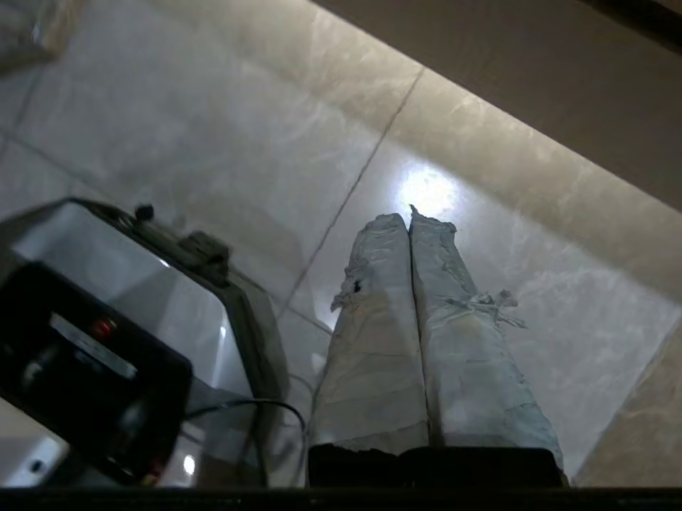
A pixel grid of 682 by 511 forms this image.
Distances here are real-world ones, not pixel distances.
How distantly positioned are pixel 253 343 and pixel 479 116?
50.4cm

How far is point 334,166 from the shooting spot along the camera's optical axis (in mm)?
783

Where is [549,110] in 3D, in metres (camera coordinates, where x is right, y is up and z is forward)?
(0.220, 0.152, 0.468)

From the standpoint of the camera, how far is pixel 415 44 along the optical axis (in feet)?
1.67

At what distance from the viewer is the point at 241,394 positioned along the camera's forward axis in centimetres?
58.4

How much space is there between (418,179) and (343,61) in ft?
0.77

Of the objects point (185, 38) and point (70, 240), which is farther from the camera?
point (185, 38)

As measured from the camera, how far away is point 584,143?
0.49 metres

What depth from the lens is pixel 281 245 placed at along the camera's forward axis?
80.6 centimetres

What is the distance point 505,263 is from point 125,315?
57.0 centimetres

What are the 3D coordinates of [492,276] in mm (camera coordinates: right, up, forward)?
(256, -36, 753)

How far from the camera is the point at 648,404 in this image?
0.67 metres

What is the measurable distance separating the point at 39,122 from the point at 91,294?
0.45 m

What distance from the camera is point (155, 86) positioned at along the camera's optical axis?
820 mm

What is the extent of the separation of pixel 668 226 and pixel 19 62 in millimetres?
1128

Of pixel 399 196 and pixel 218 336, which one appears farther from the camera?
pixel 399 196

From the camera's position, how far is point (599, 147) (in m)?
0.48

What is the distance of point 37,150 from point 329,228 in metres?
0.55

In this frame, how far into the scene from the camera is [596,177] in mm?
722

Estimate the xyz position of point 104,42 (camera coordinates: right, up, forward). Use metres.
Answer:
(-0.413, 0.375, 0.828)

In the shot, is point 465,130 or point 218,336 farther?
point 465,130
